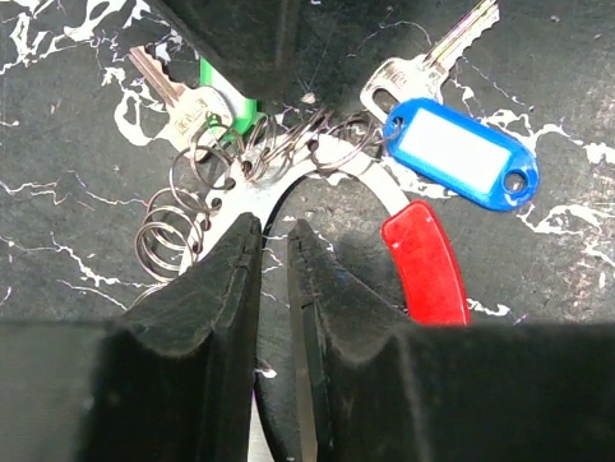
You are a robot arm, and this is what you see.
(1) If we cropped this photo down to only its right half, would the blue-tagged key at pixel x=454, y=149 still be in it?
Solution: yes
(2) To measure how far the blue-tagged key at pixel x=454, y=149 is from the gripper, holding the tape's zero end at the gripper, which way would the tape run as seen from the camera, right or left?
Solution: right
